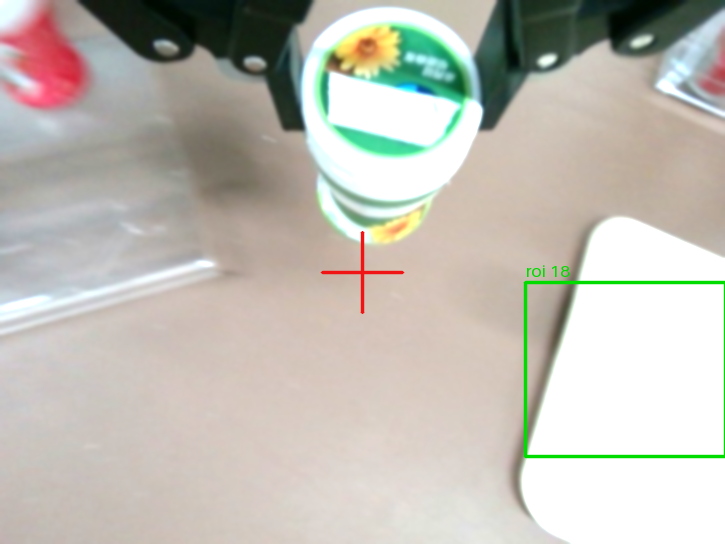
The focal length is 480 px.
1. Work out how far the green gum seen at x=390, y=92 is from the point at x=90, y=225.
33.6 cm
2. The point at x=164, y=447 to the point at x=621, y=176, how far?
45.5 cm
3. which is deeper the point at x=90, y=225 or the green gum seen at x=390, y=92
The point at x=90, y=225
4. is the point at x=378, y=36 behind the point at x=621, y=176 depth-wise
No
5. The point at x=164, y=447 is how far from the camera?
34.5 cm
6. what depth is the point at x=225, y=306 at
37.7 cm
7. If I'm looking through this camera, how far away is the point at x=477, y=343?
39.1 cm
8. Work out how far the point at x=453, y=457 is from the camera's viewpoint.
36.5 cm
